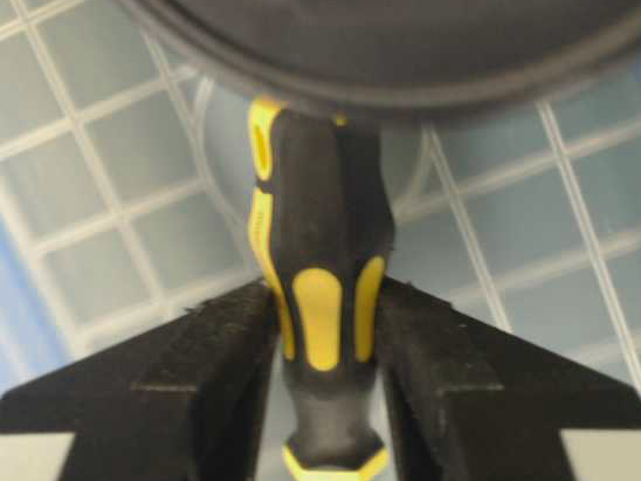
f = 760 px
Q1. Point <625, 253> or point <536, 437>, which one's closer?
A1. Point <536, 437>.

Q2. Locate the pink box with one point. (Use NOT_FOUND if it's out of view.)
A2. NOT_FOUND

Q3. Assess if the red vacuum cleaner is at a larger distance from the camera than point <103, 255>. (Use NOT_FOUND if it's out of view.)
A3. NOT_FOUND

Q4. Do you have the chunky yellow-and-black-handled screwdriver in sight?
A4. Yes.

